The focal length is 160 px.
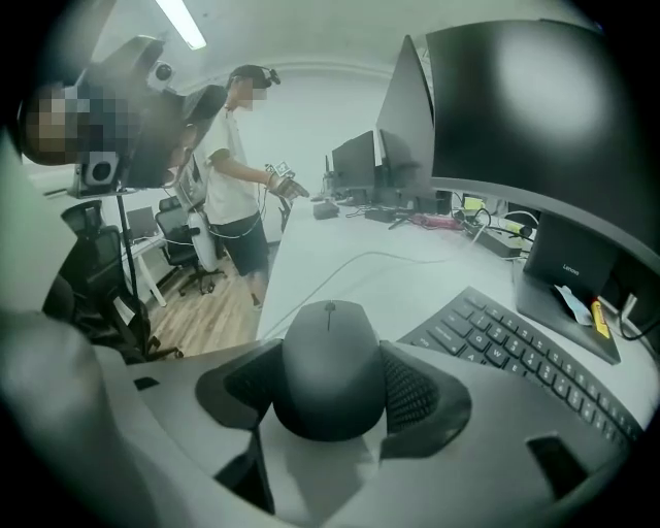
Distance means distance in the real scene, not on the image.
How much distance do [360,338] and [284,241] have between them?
0.379m

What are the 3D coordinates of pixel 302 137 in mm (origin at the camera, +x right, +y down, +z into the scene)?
(-442, -1983, 2019)

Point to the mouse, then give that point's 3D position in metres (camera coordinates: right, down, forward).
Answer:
[330,345], at (0.000, 0.046, 0.082)

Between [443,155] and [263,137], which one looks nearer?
[443,155]

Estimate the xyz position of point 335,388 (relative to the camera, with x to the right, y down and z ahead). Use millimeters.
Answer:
(2, 57, 61)

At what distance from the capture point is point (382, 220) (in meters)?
0.529

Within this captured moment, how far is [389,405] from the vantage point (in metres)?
0.064

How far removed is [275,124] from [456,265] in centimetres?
289.9

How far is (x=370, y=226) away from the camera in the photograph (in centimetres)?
48.8

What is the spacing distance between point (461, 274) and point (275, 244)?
2.527m

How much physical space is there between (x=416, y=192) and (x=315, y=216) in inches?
17.20

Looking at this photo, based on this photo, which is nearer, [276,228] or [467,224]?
[467,224]

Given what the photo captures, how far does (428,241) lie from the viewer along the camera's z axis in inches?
13.26

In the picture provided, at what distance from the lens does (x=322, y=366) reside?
0.070m

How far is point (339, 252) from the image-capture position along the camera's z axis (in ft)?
1.054

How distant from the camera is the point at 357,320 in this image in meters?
0.103

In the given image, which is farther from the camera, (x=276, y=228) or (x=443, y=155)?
(x=276, y=228)

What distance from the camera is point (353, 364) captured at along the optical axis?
7.1 cm

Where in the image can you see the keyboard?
(526, 360)
